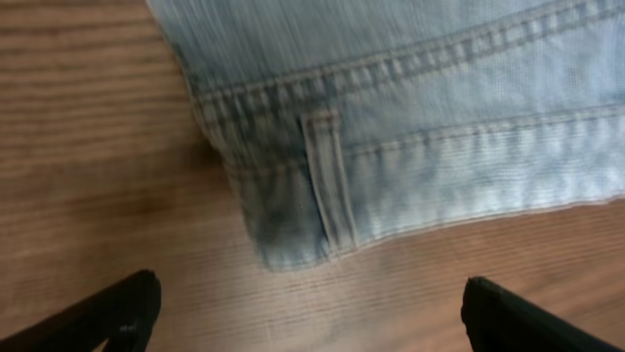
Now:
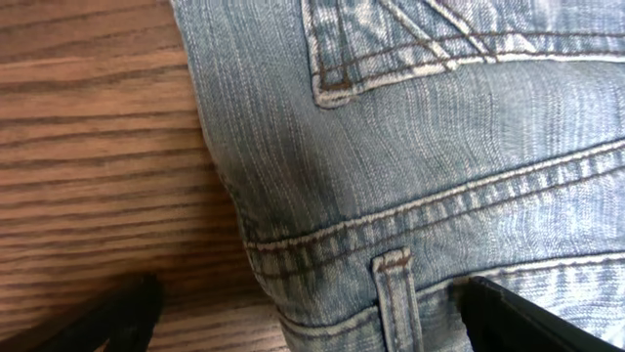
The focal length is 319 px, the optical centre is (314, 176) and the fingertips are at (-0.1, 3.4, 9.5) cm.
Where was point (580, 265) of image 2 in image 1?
[495, 132]
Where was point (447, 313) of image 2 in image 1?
[375, 174]
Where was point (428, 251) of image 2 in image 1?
[355, 113]
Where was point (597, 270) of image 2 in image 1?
[509, 136]
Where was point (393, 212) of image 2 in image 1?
[319, 72]
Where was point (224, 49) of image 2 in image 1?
out of view
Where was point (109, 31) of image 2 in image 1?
out of view
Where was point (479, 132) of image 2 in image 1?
[405, 6]
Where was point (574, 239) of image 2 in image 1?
[489, 107]
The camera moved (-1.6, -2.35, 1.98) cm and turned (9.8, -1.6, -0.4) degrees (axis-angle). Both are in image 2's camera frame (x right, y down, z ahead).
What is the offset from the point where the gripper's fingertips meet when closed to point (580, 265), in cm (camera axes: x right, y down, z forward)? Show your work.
Match in image 1: (495, 132)
Lens distortion: small
With the camera's turn undone = (495, 132) rotated by (-9.8, 1.6, 0.4) degrees = (505, 188)
Disparity in y = 188 - 265 = -77 px
Pixels from centre = 188 - 176 = 12 px
Depth = (focal length * move down - pixels from centre * move ahead) / disparity = (319 * (-2.35) - 12 * 1.98) / (-77) = (-749.65 - 23.76) / (-77) = -773.41 / (-77) = 10.0 cm
Right of the camera ≈ 8.5 cm
Down from the camera ≈ 2.9 cm
From the fingertips = (right, down, depth) - fingertips = (8.5, 2.9, 10.0) - (-0.1, 3.4, 9.5) = (8.6, -0.5, 0.5) cm
Between the fingers? no
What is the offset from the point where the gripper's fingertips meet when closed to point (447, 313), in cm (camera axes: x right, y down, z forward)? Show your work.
Match in image 1: (375, 174)
Lens distortion: small
With the camera's turn undone = (375, 174) rotated by (-9.8, 1.6, 0.4) degrees = (385, 230)
Disparity in y = 230 - 313 = -83 px
Pixels from centre = 230 - 176 = 54 px
Depth = (focal length * move down - pixels from centre * move ahead) / disparity = (319 * (-2.35) - 54 * 1.98) / (-83) = (-749.65 - 106.92) / (-83) = -856.57 / (-83) = 10.3 cm
Right of the camera = (x - centre x) * depth / focal length = (447 - 314) * 10.3 / 319 = 4.3 cm
Down from the camera = (y - centre y) * depth / focal length = (313 - 176) * 10.3 / 319 = 4.4 cm
From the fingertips = (right, down, depth) - fingertips = (4.3, 4.4, 10.3) - (-0.1, 3.4, 9.5) = (4.4, 1.0, 0.8) cm
Between the fingers? maybe
